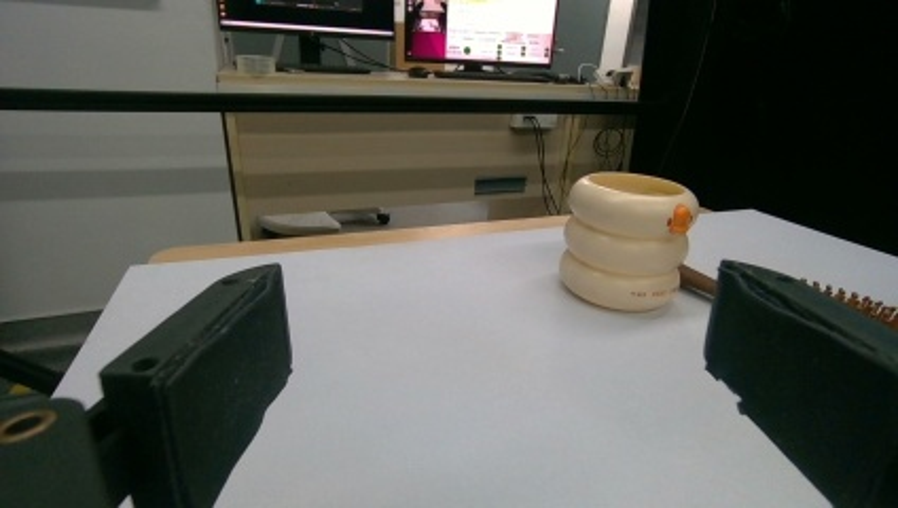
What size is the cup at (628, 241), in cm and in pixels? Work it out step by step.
Actual size ≈ 10.1 cm
Edge pixels: (564, 229), (687, 253)
Apparent size = √((687 - 564)² + (253 - 229)²) = 125 px
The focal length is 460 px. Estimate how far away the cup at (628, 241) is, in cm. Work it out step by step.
Distance = focal length × actual size / apparent size = 460 × 10.1 / 125 = 37.2 cm
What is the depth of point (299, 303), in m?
0.370
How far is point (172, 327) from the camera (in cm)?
6.8
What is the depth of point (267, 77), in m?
1.293
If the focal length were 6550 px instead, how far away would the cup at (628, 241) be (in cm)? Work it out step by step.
Distance = focal length × actual size / apparent size = 6550 × 10.1 / 125 = 529.2 cm
